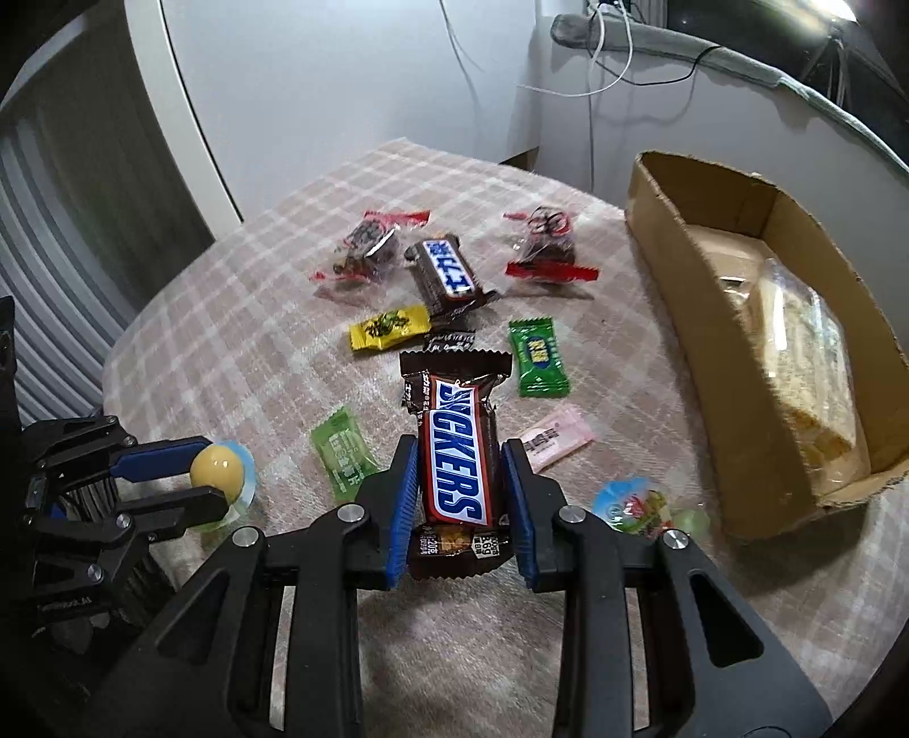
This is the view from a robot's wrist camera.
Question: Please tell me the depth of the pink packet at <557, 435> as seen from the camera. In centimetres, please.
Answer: About 15 cm from the camera.

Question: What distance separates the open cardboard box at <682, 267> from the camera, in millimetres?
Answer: Roughly 151 mm from the viewpoint.

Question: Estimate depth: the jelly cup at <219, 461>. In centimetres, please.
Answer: The jelly cup at <219, 461> sits about 12 cm away.

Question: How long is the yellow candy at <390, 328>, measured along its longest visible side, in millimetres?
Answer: Estimated 46 mm.

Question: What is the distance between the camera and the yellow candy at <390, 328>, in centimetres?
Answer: Close to 19 cm.

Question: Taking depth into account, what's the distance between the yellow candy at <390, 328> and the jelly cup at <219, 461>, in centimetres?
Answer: Close to 11 cm.

